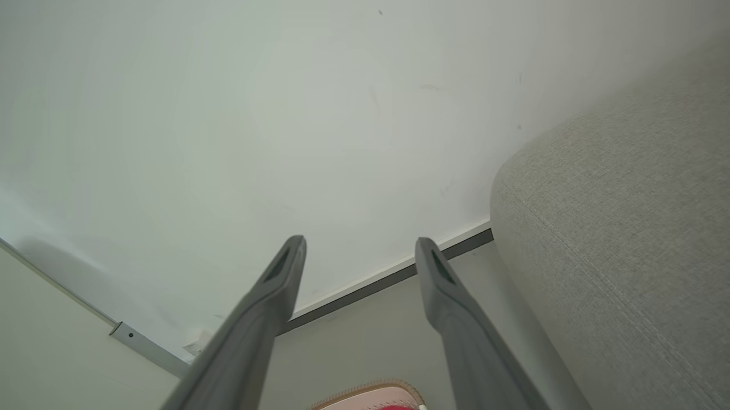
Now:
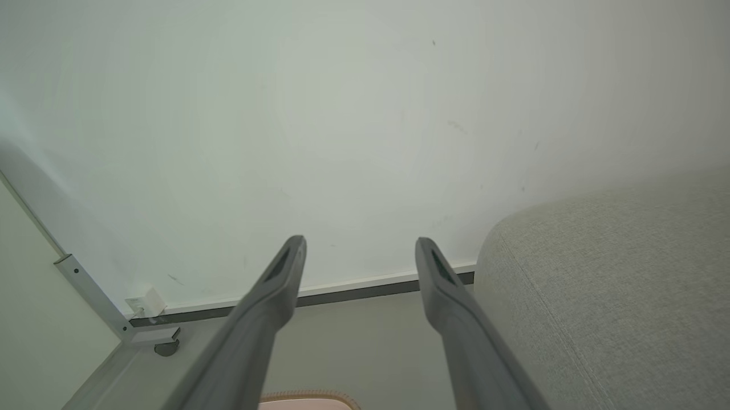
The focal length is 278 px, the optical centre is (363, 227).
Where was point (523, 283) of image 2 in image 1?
[534, 224]
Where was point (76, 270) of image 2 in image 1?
[131, 334]
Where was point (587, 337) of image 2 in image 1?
[610, 260]
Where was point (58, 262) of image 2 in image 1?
[113, 332]
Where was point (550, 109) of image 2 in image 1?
[521, 37]
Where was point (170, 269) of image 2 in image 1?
[212, 308]
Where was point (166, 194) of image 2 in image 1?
[185, 242]
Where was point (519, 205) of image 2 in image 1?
[520, 145]
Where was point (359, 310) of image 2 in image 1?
[395, 296]
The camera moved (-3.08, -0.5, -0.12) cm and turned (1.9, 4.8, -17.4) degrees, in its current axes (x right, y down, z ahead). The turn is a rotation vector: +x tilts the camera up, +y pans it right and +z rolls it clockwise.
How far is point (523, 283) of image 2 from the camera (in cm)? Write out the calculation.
In image 1: (534, 224)
Lens distortion: small
Corrected for the turn = (534, 224) rotated by (-1.9, -4.8, 17.4) degrees = (496, 279)
Parallax in x = 496 − 523 = -27 px
Pixels from centre = 496 − 363 = 133 px
Depth = (focal length × move right − pixels from centre × move ahead) / parallax = (278 × (-3.08) − 133 × (-0.12)) / (-27) = (-856.24 − (-15.96)) / (-27) = -840.28 / (-27) = 31.1 cm
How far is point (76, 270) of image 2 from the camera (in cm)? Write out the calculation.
In image 1: (131, 334)
Lens distortion: too large to triangulate
Depth ≈ 72.6 cm
